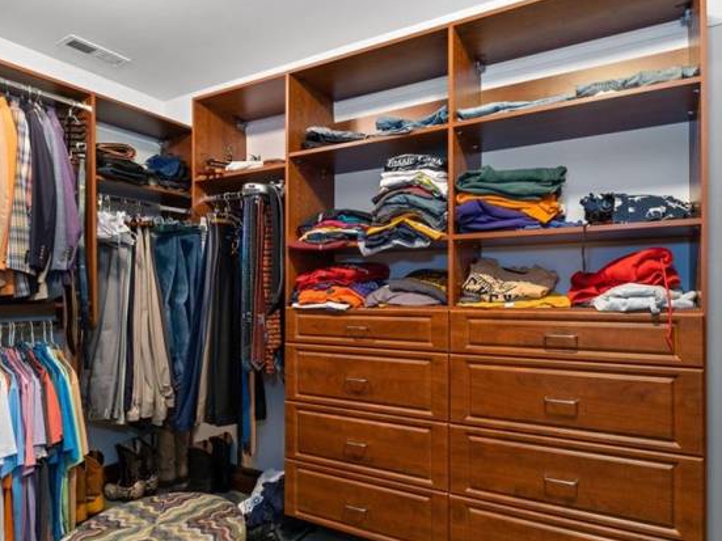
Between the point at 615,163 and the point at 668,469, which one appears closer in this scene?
the point at 668,469

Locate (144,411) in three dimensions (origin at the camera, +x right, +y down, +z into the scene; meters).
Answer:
(-1.05, 0.70, 2.40)

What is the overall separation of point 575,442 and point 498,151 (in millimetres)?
1238

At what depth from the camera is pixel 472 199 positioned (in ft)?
5.93

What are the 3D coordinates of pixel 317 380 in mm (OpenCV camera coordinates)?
(-179, 469, 2049)

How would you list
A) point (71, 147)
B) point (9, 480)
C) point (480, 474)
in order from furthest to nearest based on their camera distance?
point (71, 147) > point (9, 480) > point (480, 474)

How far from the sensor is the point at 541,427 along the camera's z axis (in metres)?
1.56

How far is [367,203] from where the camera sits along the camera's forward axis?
244cm

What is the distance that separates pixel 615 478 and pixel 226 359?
1.75 meters

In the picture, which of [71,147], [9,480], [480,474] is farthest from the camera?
[71,147]

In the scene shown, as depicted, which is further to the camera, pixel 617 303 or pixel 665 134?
pixel 665 134

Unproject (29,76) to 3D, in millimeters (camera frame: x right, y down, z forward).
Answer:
(-1437, -836, 2269)

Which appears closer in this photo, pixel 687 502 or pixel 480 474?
pixel 687 502

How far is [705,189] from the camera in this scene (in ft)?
4.67

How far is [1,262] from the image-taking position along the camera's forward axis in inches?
77.1

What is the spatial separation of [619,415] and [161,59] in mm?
2753

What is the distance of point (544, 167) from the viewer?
78.5 inches

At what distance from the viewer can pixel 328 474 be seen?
199cm

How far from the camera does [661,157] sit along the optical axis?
1794 millimetres

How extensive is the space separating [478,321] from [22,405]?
6.07ft

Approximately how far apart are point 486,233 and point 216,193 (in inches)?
65.5

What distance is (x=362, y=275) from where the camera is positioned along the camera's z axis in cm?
214

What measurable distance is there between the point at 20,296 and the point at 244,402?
104 centimetres
